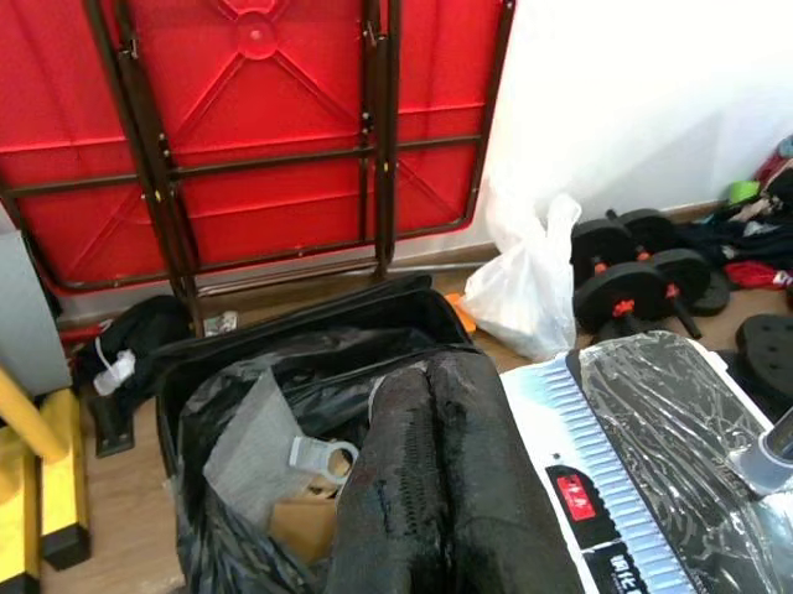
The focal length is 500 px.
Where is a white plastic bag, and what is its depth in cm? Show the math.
Pixel: (518, 296)
Endpoints: (516, 350), (529, 203)
Span in the image = √((529 - 516)² + (350 - 203)²) = 148 px
Physical span ≈ 31.8 cm
Depth = focal length × physical span / span in the image = 500 × 31.8 / 148 = 107.4 cm
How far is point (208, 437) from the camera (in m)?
0.652
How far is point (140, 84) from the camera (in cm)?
68.2
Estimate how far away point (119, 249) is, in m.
0.891
